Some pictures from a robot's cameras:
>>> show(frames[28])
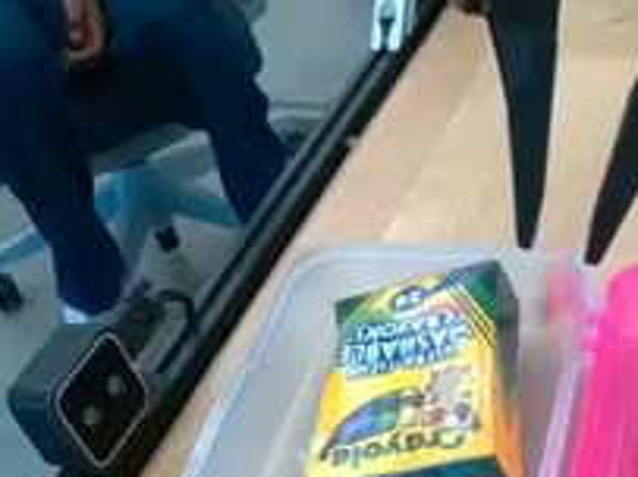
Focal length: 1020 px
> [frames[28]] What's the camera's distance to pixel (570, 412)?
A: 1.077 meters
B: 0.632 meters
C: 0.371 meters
C
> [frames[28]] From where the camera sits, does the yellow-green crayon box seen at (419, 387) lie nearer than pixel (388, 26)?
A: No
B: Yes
B
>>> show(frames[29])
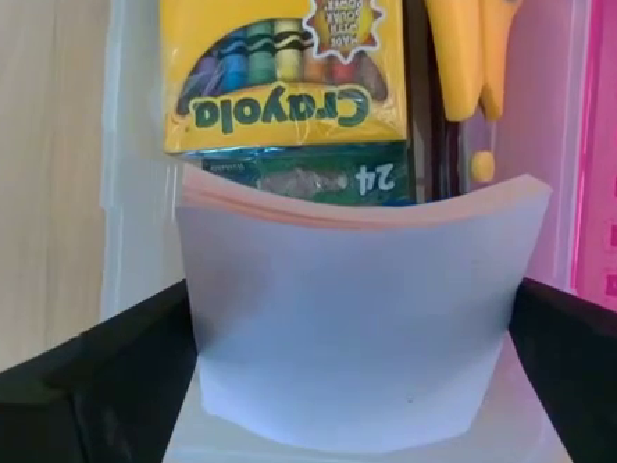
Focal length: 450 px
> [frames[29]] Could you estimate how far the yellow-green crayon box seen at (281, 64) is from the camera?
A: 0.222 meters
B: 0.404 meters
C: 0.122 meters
C
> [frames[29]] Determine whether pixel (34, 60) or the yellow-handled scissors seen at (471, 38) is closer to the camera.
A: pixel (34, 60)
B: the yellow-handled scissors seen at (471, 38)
B
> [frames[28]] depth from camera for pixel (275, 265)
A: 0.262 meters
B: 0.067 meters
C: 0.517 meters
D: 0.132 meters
C
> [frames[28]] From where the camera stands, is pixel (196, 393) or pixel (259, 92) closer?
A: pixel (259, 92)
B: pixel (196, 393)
B
